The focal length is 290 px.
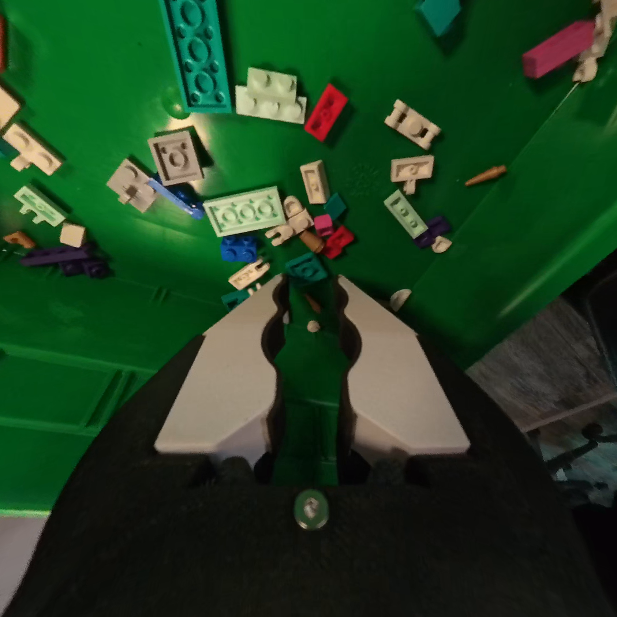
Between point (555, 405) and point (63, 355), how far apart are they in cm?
204.7

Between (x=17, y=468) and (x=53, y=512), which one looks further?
(x=17, y=468)

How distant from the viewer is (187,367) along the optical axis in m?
0.083

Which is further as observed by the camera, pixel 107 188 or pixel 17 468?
pixel 107 188

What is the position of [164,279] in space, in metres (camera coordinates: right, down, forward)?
(-0.078, -0.016, 0.160)

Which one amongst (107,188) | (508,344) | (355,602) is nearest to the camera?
(355,602)

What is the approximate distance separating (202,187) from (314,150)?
50 mm

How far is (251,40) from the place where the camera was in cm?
9.6

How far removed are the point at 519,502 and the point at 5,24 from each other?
18.5cm

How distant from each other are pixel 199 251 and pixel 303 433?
0.103 metres

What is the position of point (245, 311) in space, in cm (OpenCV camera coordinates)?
(-2.3, 0.1, 10.6)

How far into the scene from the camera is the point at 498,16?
93 mm

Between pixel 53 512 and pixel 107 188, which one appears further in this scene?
pixel 107 188

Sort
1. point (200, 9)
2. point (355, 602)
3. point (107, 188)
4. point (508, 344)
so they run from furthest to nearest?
point (508, 344) → point (107, 188) → point (200, 9) → point (355, 602)

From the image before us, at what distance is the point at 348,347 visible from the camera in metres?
0.107

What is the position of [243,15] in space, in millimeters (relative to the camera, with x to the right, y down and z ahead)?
(-20, -91, 92)

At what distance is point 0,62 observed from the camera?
96mm

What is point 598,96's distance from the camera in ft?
0.322

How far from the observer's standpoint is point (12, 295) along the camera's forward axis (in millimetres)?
134

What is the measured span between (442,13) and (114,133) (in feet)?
0.388

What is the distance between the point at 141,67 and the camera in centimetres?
10.0

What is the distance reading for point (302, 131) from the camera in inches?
4.49

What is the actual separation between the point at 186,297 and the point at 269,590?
0.149 metres
